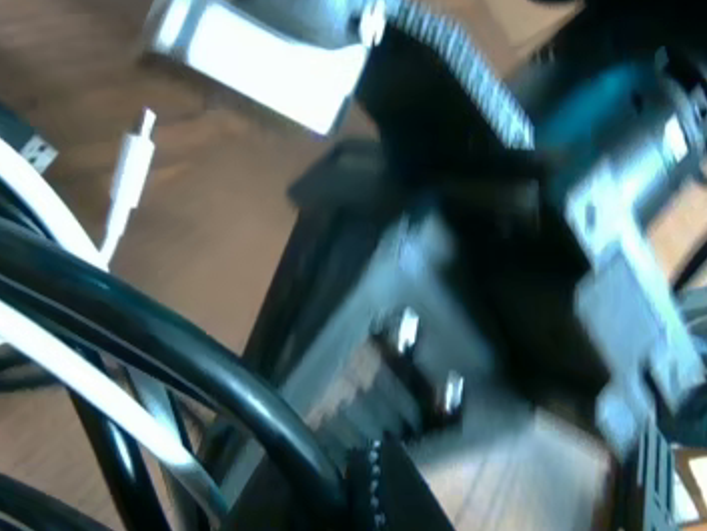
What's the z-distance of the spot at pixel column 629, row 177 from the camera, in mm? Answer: 148 millimetres.
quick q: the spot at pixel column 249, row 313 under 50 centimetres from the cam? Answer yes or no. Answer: Yes.
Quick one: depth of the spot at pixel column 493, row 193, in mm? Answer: 126 millimetres.
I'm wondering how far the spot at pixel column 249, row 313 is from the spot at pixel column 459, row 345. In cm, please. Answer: 18.8 centimetres.
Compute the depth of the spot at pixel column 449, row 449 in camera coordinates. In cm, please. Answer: 14.9 centimetres.
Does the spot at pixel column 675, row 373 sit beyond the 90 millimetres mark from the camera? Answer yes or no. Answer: Yes.
